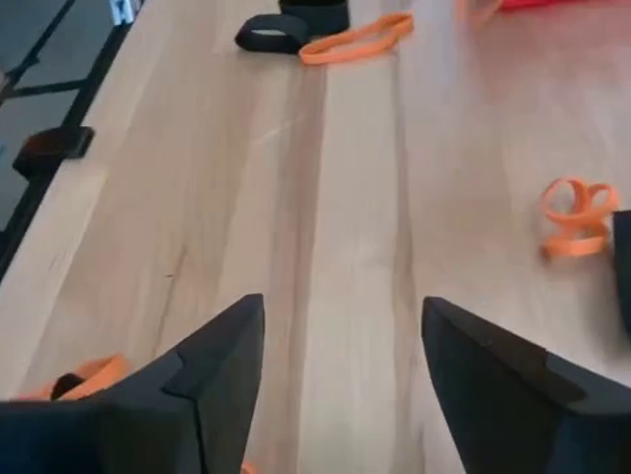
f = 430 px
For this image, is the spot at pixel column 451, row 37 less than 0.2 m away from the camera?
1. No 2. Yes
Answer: 1. No
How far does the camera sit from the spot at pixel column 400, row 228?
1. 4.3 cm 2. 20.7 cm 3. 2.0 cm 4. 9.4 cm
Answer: 2. 20.7 cm
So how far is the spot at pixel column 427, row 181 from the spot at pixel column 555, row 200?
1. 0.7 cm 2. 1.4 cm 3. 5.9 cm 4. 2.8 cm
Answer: 3. 5.9 cm
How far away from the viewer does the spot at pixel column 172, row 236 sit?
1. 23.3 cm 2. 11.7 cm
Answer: 1. 23.3 cm
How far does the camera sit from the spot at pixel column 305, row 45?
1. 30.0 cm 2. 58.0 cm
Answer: 1. 30.0 cm
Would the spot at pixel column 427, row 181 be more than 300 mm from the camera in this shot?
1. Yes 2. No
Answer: 2. No
